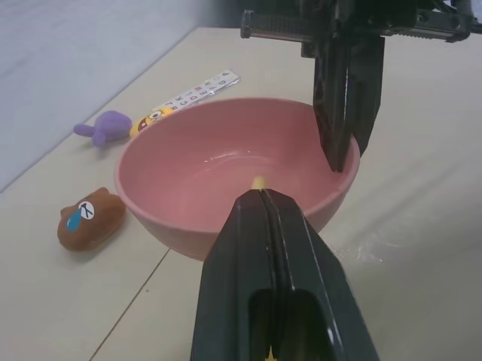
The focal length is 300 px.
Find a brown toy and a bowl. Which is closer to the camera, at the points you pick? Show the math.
Brown toy: pixel (91, 221), depth ≈ 37.8 cm
Bowl: pixel (183, 172), depth ≈ 20.3 cm
Depths: 20.3 < 37.8
Closer to the camera: bowl
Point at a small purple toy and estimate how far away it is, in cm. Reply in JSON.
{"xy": [113, 125], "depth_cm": 54.7}
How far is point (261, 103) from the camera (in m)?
0.207
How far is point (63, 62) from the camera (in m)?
0.606
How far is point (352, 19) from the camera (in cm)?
12.7
